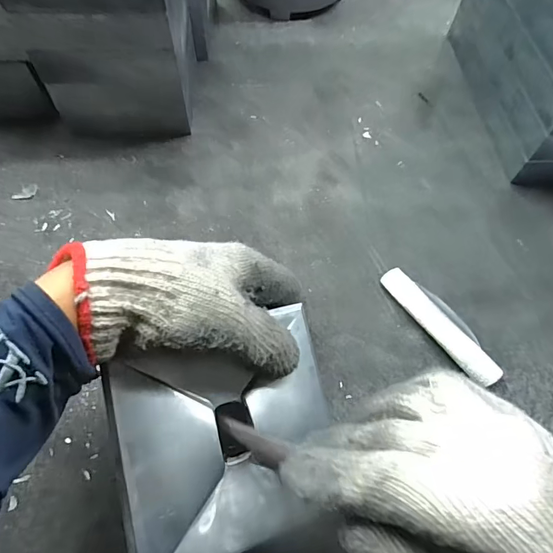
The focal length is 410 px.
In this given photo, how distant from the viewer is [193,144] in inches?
17.44

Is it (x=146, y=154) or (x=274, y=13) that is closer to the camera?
(x=146, y=154)

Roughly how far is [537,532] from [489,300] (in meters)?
0.239

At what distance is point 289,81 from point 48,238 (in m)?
0.327

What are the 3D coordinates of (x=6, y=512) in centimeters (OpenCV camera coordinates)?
(-18.1, 15.7, 28.7)

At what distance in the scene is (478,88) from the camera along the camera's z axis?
48.2 cm

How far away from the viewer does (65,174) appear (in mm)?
419

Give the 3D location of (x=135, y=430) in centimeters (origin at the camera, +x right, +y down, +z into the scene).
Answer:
(-7.6, 8.2, 22.8)

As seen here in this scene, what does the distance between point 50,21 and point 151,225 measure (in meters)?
0.189

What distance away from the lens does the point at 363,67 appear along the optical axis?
51.7cm

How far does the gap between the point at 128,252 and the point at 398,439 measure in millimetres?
162

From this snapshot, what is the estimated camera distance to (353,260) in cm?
38.4

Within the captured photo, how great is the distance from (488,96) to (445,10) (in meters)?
0.213

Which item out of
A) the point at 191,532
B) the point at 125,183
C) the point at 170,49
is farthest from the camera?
the point at 125,183

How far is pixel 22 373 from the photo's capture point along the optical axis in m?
0.182

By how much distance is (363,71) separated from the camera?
51.3 centimetres

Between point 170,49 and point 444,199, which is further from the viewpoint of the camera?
point 444,199

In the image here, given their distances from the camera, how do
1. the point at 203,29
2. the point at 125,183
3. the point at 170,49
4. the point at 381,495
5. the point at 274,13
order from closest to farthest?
the point at 381,495, the point at 170,49, the point at 125,183, the point at 203,29, the point at 274,13

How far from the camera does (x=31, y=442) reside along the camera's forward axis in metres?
0.198

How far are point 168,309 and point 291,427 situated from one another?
0.350 feet

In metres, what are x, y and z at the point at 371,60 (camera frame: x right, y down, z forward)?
(0.124, -0.283, 0.523)

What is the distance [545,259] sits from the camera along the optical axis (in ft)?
1.293

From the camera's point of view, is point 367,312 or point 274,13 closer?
point 367,312
